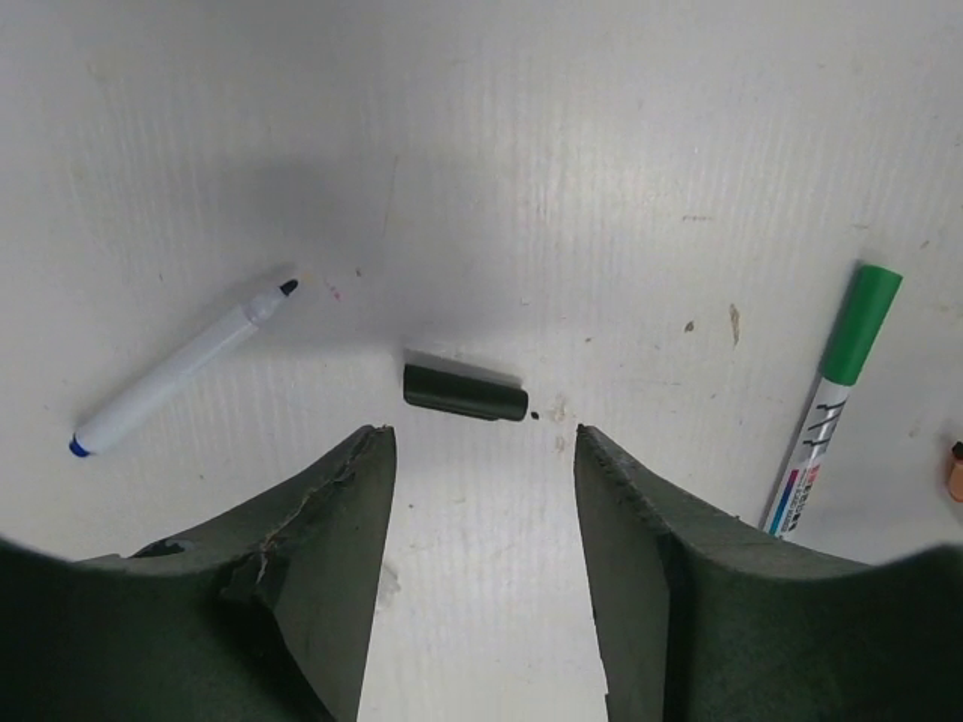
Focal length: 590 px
For the fingertips to be even with the white pen barrel at [145, 397], the arm must advance 2.3 centimetres.
The side offset from the fingertips to the white pen barrel at [145, 397] works out to 10.2 centimetres to the left.
